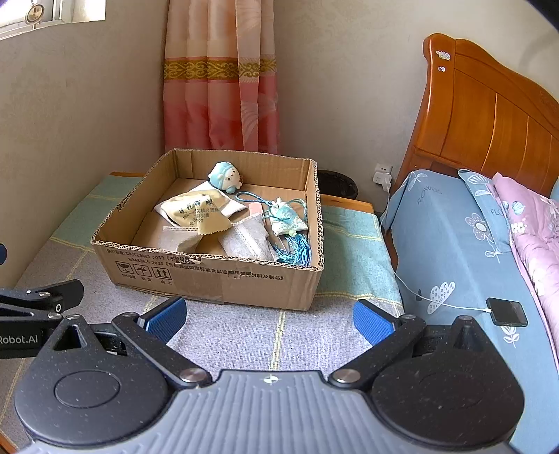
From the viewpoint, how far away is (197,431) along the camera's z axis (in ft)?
0.124

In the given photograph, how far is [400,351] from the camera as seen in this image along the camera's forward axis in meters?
0.065

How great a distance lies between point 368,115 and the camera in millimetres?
1001

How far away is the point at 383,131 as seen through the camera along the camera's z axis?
1.036m

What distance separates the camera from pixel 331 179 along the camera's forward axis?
46.52 inches

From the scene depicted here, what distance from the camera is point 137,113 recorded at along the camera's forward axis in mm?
570

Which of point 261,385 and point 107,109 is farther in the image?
point 107,109

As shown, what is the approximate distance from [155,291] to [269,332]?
14.3 cm

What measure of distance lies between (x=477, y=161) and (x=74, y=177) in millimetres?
1381

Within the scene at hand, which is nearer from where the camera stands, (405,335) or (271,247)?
(405,335)

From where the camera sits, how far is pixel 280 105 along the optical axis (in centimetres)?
102.1

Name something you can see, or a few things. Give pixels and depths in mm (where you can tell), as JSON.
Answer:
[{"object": "tassel", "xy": [297, 250], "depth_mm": 331}, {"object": "open cardboard box", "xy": [217, 279], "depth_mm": 259}, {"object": "small blue plush toy", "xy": [224, 177], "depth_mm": 408}, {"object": "cable", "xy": [471, 308]}]

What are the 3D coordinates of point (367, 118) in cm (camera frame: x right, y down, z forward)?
(43.0, -54.1, 101.1)

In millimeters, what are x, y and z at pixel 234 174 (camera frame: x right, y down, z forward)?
(-58, -106, 415)

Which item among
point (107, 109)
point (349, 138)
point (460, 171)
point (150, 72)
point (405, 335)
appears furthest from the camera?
point (349, 138)

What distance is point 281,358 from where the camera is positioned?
0.252 meters

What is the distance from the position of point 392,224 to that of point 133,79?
1.087 meters

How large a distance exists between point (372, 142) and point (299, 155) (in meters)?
0.352
